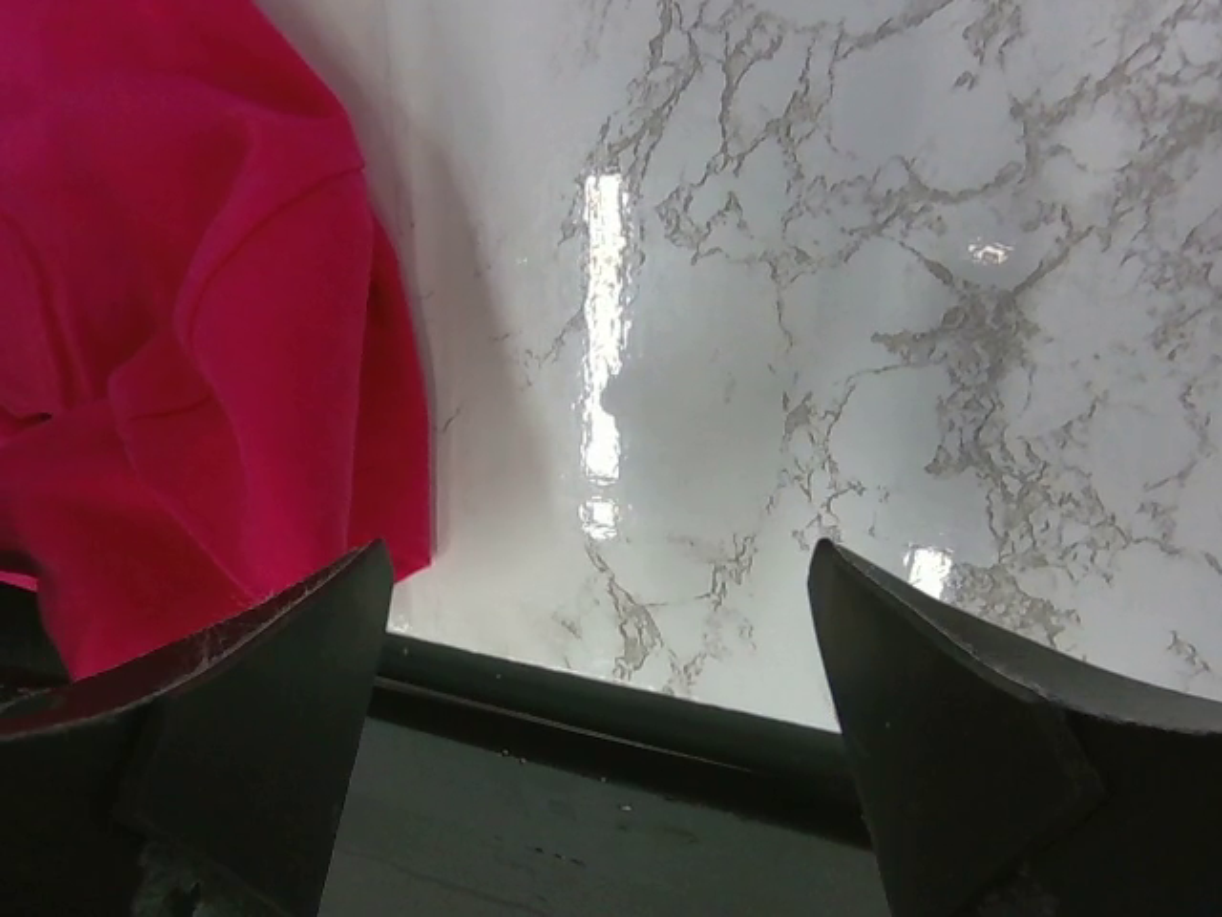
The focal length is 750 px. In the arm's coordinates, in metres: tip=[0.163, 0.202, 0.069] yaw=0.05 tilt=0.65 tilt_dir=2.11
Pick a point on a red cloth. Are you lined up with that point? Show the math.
Red cloth: at (214, 419)
Where the gripper would land if lowered straight down: (673, 475)
Offset right in the picture ≈ -0.108 m
Offset up in the picture ≈ 0.018 m
Picture right, in the arm's axes = (cos(yaw), sin(yaw)) = (cos(0.05), sin(0.05)) = (0.999, 0.050)
Picture up, in the arm's axes = (-sin(yaw), cos(yaw)) = (-0.050, 0.999)
Move = offset right × picture right + offset up × picture up = -0.108 × (0.999, 0.050) + 0.018 × (-0.050, 0.999) = (-0.109, 0.013) m
Goal = tip + move = (0.163, 0.202) + (-0.109, 0.013) = (0.054, 0.215) m
Distance to move = √((-0.109)² + 0.013²) = 0.110 m
Lined up (within 0.02 m)? 0.110 ≥ 0.02, so no
